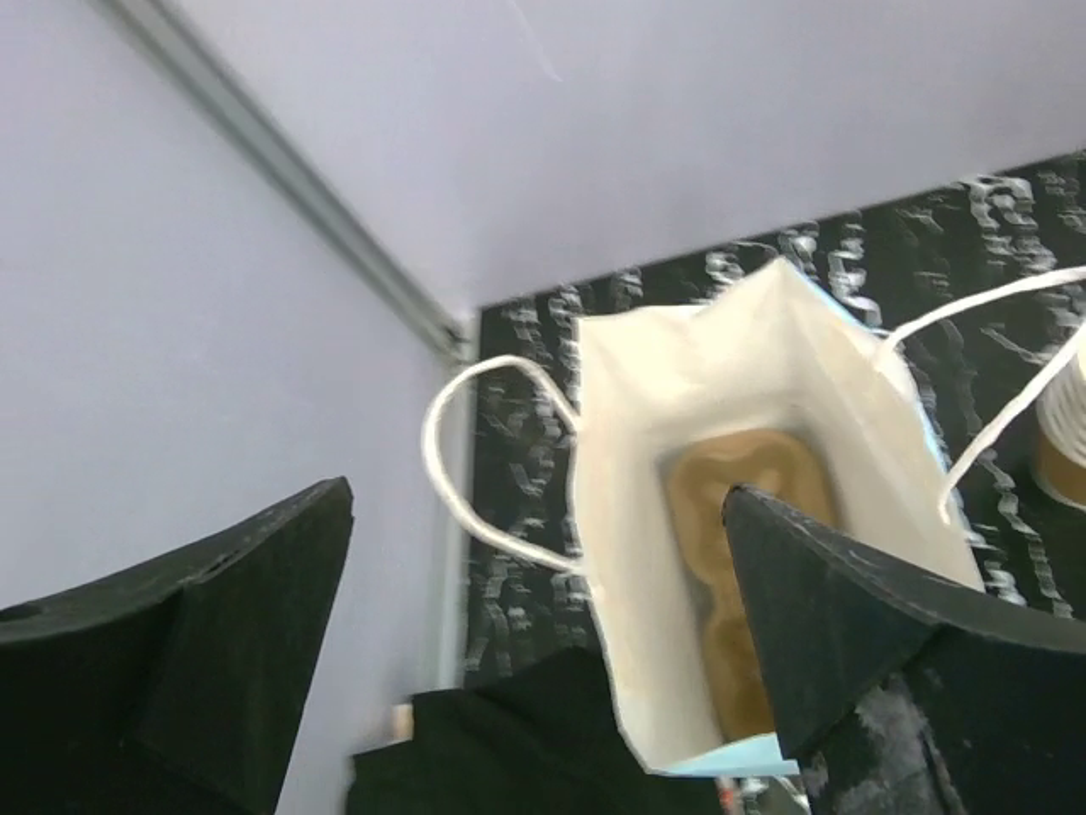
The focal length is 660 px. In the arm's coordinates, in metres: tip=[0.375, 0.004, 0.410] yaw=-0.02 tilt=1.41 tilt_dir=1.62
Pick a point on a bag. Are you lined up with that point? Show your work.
Bag: at (771, 355)
Spot straight below the gripper: (740, 696)
Error right in the picture ≈ 0.057 m
Error up in the picture ≈ 0.160 m
Picture right, in the arm's axes = (cos(yaw), sin(yaw)) = (cos(-0.02), sin(-0.02)) = (1.000, -0.020)
Picture up, in the arm's axes = (-sin(yaw), cos(yaw)) = (0.020, 1.000)
Move = error right × picture right + error up × picture up = 0.057 × (1.000, -0.020) + 0.160 × (0.020, 1.000) = (0.060, 0.159) m
Goal = tip + move = (0.375, 0.004) + (0.060, 0.159) = (0.435, 0.163) m
Distance to move = √(0.060² + 0.159²) = 0.170 m
Lined up (within 0.02 m)? 0.170 ≥ 0.02, so no
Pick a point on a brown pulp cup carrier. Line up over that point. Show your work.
Brown pulp cup carrier: at (771, 459)
Spot straight below the gripper: (740, 696)
Error right in the picture ≈ 0.044 m
Error up in the picture ≈ 0.151 m
Picture right, in the arm's axes = (cos(yaw), sin(yaw)) = (cos(-0.02), sin(-0.02)) = (1.000, -0.020)
Picture up, in the arm's axes = (-sin(yaw), cos(yaw)) = (0.020, 1.000)
Move = error right × picture right + error up × picture up = 0.044 × (1.000, -0.020) + 0.151 × (0.020, 1.000) = (0.047, 0.150) m
Goal = tip + move = (0.375, 0.004) + (0.047, 0.150) = (0.422, 0.154) m
Distance to move = √(0.047² + 0.150²) = 0.157 m
Lined up before moving (within 0.02 m)? 0.157 ≥ 0.02, so no
